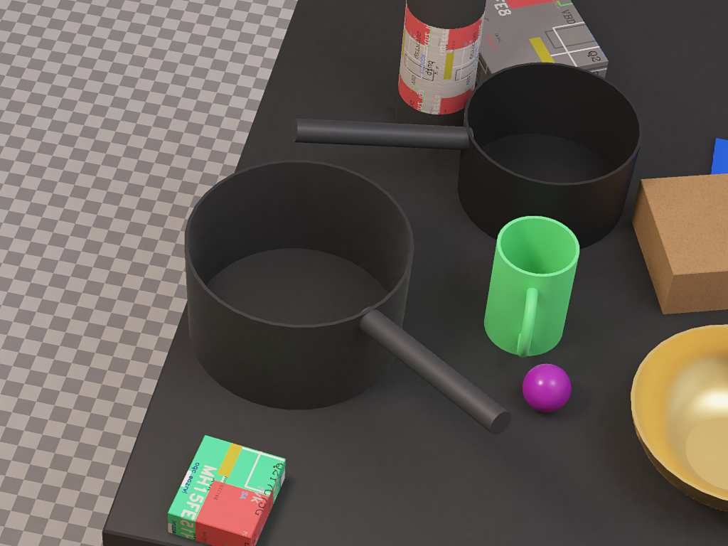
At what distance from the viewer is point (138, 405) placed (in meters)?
2.560

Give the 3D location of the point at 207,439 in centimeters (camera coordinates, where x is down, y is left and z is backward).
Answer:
(14.0, 13.3, -160.2)

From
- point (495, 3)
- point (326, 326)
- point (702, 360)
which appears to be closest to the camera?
point (326, 326)

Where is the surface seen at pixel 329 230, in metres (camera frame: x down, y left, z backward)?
(-0.039, 0.032, -1.767)

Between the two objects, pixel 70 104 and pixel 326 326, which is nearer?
pixel 326 326

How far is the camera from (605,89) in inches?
72.61

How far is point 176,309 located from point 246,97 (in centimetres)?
45.6

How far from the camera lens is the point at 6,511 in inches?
95.76

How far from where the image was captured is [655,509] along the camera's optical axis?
161.6 centimetres

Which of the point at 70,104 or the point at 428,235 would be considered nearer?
the point at 428,235

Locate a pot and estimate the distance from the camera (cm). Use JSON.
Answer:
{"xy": [528, 141], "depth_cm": 190.8}

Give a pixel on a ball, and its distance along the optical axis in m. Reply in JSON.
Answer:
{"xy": [547, 387], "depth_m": 1.650}

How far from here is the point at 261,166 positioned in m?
1.705

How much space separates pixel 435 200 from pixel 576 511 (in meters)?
0.381

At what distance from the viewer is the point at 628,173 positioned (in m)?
1.782

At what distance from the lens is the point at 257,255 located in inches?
70.12

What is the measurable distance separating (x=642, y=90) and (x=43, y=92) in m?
1.271

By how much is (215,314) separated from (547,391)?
29.7cm

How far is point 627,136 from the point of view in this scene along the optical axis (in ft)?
6.029
